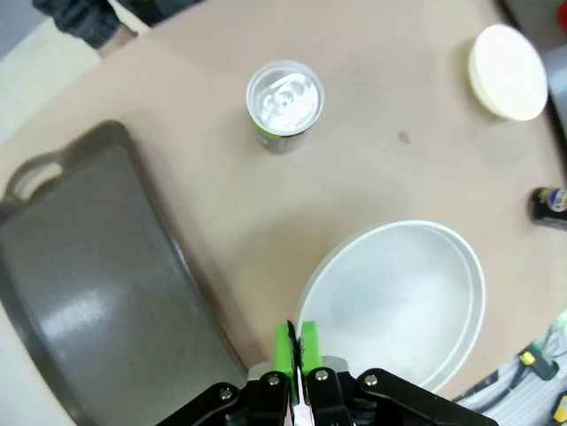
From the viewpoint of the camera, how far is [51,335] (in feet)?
1.07

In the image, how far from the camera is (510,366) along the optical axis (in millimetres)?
512

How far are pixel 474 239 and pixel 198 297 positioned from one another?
12.77 inches

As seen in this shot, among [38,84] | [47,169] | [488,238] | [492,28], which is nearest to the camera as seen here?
[492,28]

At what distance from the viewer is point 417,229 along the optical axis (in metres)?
0.14

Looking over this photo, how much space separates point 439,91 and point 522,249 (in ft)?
0.76

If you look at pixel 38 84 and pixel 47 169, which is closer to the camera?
pixel 47 169

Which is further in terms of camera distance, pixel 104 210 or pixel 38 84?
pixel 38 84

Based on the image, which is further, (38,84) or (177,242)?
(38,84)

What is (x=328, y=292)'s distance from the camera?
0.15m

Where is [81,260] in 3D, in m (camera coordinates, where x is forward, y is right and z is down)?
(0.320, -0.234, 0.049)

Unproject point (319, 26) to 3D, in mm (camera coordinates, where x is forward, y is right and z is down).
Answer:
(306, 40, -208)

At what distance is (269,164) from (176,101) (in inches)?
4.72

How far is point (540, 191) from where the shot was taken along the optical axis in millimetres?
317

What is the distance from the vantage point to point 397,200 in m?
0.33

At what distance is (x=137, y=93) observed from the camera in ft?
1.01

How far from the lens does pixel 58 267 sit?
0.32 metres

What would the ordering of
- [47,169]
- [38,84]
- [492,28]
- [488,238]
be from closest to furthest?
[492,28] → [47,169] → [488,238] → [38,84]

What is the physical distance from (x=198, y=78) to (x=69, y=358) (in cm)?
38.5

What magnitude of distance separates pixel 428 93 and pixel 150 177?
12.50 inches

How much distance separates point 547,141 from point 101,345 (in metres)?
0.64

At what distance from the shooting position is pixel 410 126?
32.0 centimetres

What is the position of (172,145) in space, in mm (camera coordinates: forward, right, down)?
(315, -115, -75)
